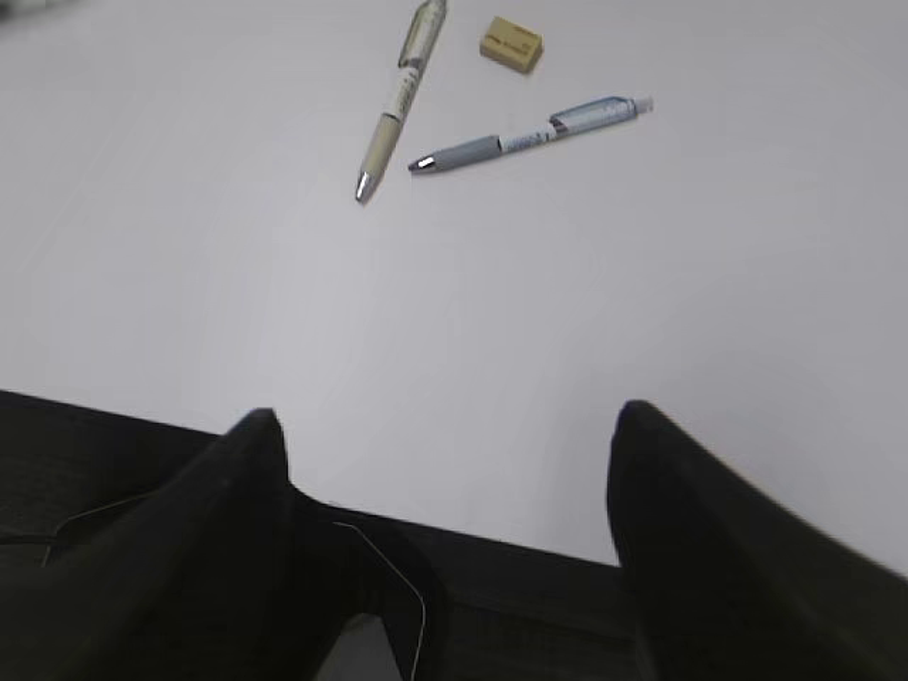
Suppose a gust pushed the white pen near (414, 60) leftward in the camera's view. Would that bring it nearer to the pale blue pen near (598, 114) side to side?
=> No
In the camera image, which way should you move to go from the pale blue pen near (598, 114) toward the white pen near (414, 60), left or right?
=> Left
